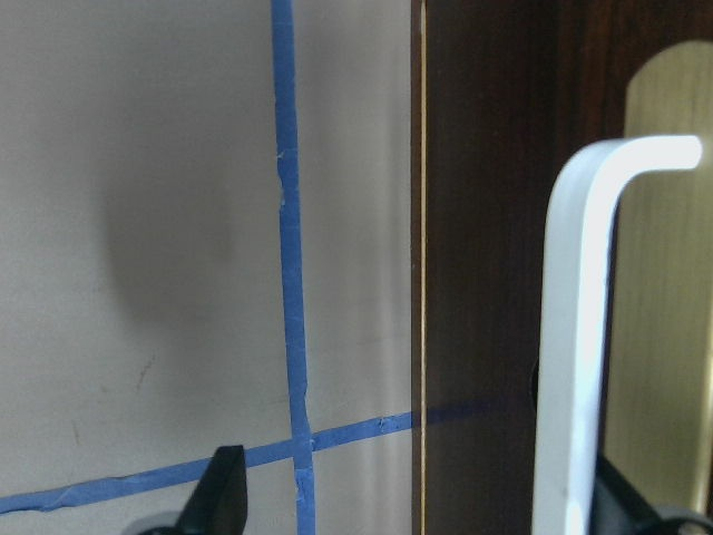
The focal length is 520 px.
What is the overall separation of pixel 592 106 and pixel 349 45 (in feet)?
0.439

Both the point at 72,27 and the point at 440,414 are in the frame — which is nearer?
the point at 72,27

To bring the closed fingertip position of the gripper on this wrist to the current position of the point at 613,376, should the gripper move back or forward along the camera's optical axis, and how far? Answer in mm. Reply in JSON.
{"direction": "back", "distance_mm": 20}

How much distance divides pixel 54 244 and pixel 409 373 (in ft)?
0.606

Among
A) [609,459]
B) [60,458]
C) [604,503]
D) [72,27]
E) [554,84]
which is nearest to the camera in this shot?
[604,503]

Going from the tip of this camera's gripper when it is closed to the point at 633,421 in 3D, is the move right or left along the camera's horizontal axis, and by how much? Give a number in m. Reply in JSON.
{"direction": "right", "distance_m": 0.059}

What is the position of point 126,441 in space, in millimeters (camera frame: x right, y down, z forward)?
(-107, 79, 238)

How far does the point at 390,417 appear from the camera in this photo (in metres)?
0.288

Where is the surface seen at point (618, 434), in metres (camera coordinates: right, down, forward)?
(0.070, 0.045, 0.140)

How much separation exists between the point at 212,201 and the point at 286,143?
44mm

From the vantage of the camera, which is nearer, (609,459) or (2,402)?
(609,459)

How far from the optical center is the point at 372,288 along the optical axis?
27.1cm

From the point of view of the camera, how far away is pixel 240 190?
23.9cm

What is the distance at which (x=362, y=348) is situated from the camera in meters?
0.275

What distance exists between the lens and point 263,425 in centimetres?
26.1

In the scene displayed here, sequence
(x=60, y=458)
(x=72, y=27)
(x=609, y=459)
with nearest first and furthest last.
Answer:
(x=609, y=459) < (x=72, y=27) < (x=60, y=458)

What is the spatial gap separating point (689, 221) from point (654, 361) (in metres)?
0.036

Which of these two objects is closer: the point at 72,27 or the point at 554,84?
the point at 554,84

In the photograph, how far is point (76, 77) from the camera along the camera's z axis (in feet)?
0.683

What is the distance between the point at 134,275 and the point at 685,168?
8.17 inches

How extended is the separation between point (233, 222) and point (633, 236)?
0.168 metres

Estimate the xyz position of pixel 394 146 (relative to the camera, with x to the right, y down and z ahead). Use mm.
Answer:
(18, -63, 263)

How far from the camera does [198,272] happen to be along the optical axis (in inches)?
9.37

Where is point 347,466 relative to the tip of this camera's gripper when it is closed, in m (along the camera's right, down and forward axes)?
(-0.019, 0.050, 0.123)

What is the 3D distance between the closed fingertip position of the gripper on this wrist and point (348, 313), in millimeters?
115

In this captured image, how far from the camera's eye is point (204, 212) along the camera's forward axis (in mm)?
235

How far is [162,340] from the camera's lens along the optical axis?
23.7cm
